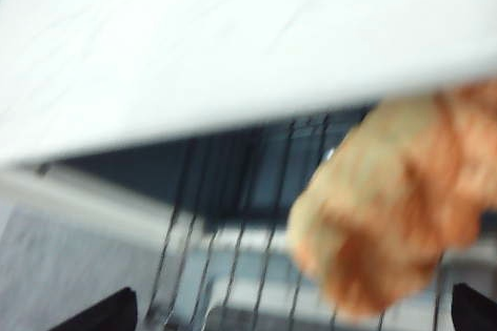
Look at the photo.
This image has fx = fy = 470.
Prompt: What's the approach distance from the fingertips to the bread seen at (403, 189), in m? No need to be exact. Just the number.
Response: 0.03

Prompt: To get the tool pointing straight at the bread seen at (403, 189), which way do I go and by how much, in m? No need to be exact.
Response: 0.03 right, then 0.02 up

